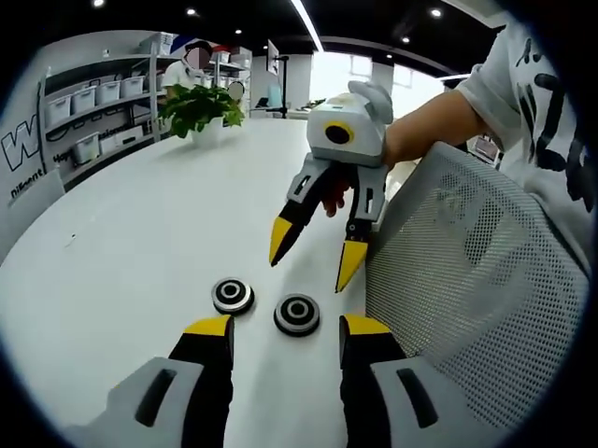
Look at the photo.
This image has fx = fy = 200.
Could you estimate how far the surface at (281, 360) is from the camera?
1: 8 centimetres
2: 15 centimetres
2

Range to the surface at (169, 295)?
1: 19 centimetres
2: 41 centimetres
1

How far off is the surface at (189, 89) from whoever took this picture?
1: 86 centimetres
2: 38 centimetres
3: 57 centimetres
4: 129 centimetres
3

Is the surface at (247, 98) more distant from the camera than 900 centimetres?
1: Yes
2: No
2

Depth reading at the surface at (407, 88)?
1: 230 centimetres
2: 570 centimetres
3: 362 centimetres
4: 146 centimetres
3

